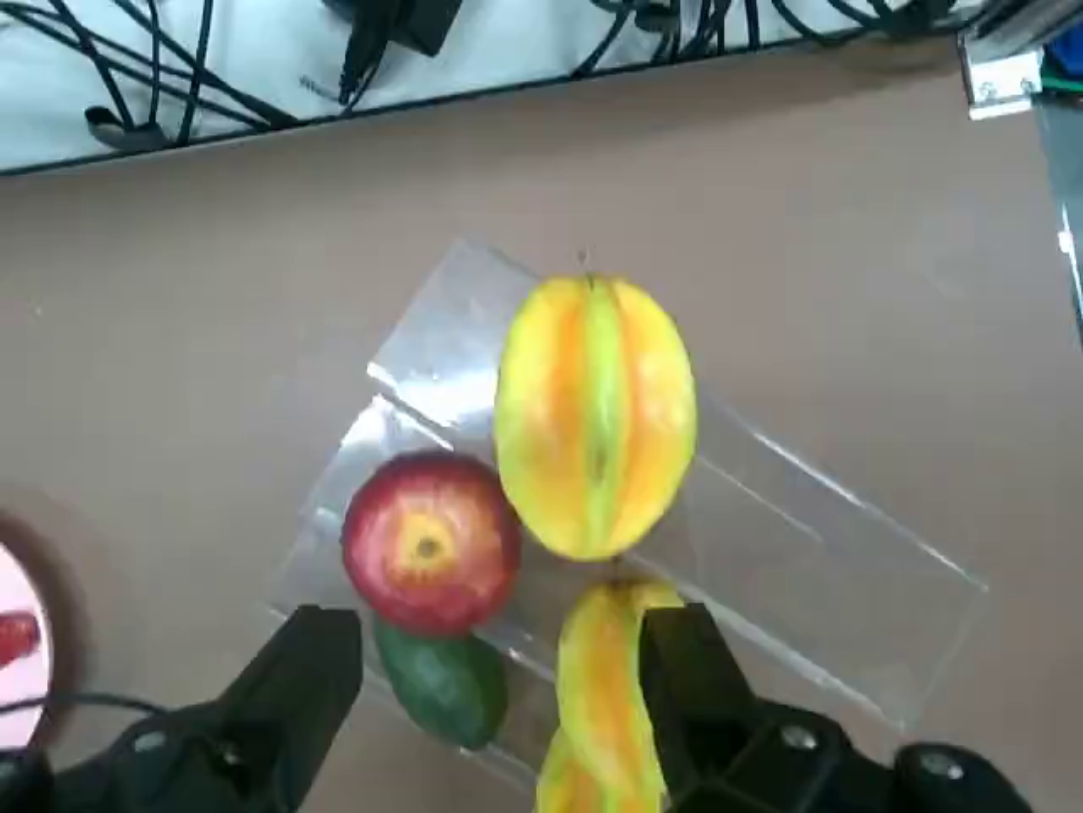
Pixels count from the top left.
[request] vertically in the picture, does the dark green round fruit at <449, 681> go down or up to reach the red apple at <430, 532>?
[reply] up
[request] Given a maximum jaw aperture of 100mm, is the red apple narrow enough to be grasped between the jaws? True or false?
[reply] true
